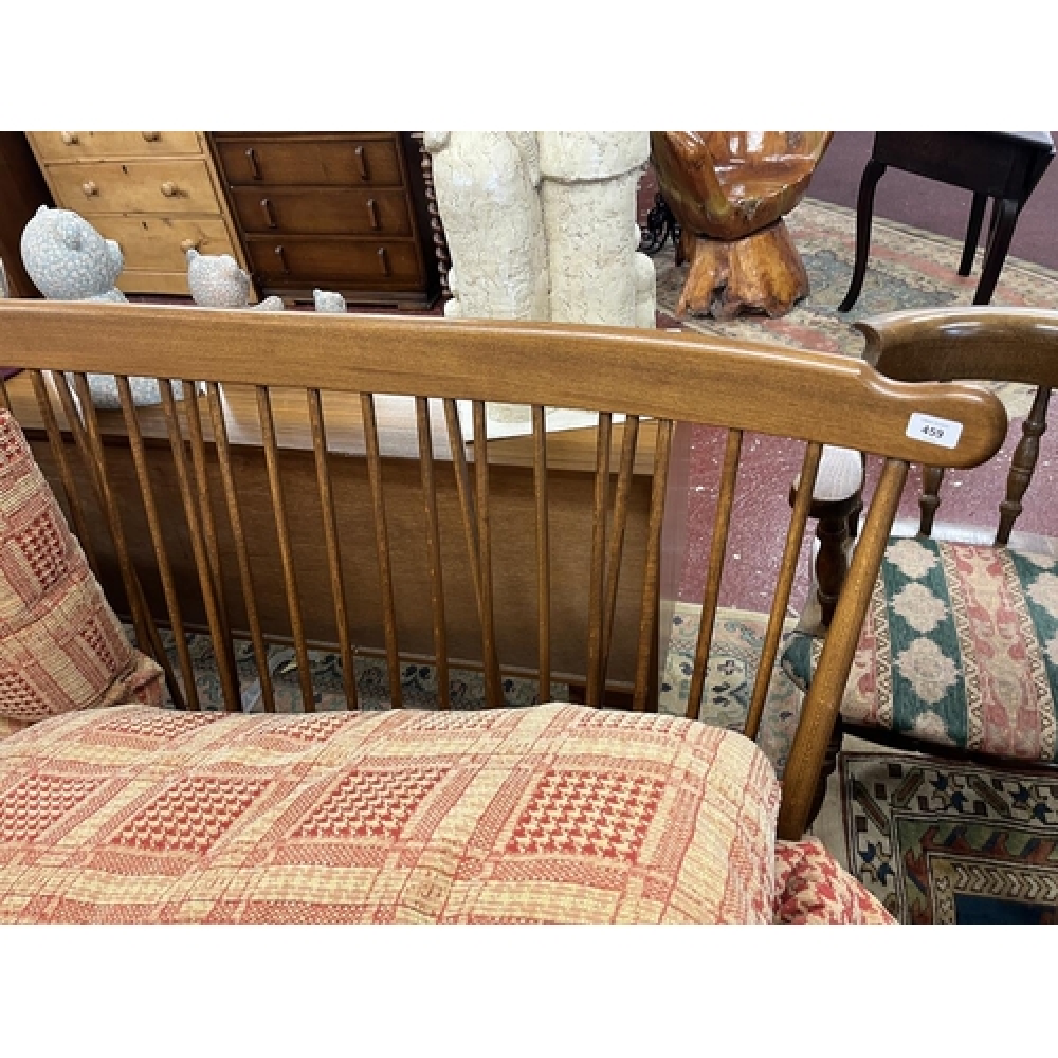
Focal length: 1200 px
Along the camera's viewing axis, the table leg at (862, 231) is 394 cm out.
The camera sees the wooden cabinet at (333, 214) at a depth of 417 cm.
The width of the wooden cabinet at (333, 214) is 88 cm.
Judging from the image, the drawer front at (309, 161) is about 60 cm long.
